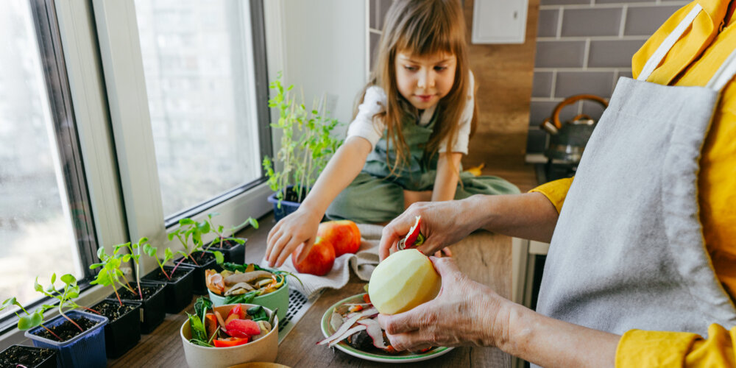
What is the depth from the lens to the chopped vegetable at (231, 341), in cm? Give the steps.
Edge pixels: (213, 343), (249, 340)
Physical size across the view ~ 4.9 cm
Size in pixels = sqrt((249 - 213)**2 + (343 - 340)**2) = 36 px
Focal length ~ 450 px
Distance = focal length * physical size / size in pixels = 450 * 4.9 / 36 = 61.2 cm
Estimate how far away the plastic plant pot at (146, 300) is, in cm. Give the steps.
Edge pixels: (142, 281), (142, 333)
Physical size across the view ~ 8.9 cm
Size in pixels = 333 - 281 = 52 px
Distance = focal length * physical size / size in pixels = 450 * 8.9 / 52 = 77.0 cm
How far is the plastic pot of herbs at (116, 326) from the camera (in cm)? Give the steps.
Edge pixels: (114, 299), (114, 359)
Physical size across the view ~ 9.3 cm
Size in pixels = 359 - 299 = 60 px
Distance = focal length * physical size / size in pixels = 450 * 9.3 / 60 = 69.8 cm
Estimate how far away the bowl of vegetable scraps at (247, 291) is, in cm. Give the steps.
Edge pixels: (205, 278), (289, 298)
Physical size across the view ~ 14.5 cm
Size in pixels = sqrt((289 - 205)**2 + (298 - 278)**2) = 86 px
Distance = focal length * physical size / size in pixels = 450 * 14.5 / 86 = 75.9 cm
